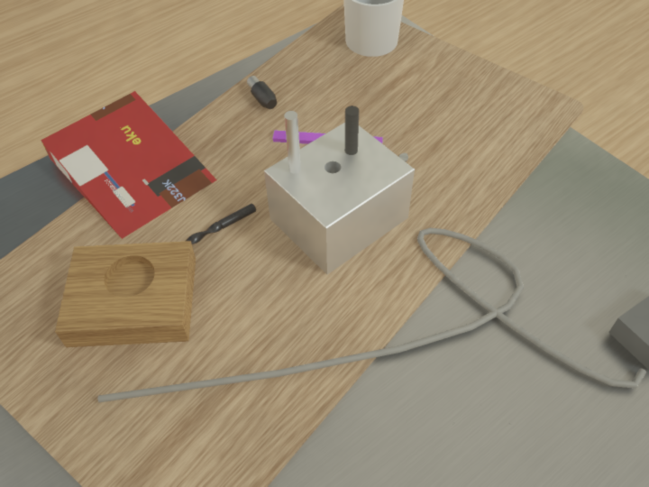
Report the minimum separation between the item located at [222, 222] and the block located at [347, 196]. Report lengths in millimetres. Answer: 12
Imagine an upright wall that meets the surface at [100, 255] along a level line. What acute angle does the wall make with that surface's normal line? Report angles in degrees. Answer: 0
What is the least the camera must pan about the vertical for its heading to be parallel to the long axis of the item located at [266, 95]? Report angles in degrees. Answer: 30
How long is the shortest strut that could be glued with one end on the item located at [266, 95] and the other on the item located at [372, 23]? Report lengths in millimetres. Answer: 94
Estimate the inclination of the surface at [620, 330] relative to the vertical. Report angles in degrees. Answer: 0
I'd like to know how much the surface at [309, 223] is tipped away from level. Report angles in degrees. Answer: 90
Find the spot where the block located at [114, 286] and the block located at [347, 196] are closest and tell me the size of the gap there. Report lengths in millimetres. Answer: 63
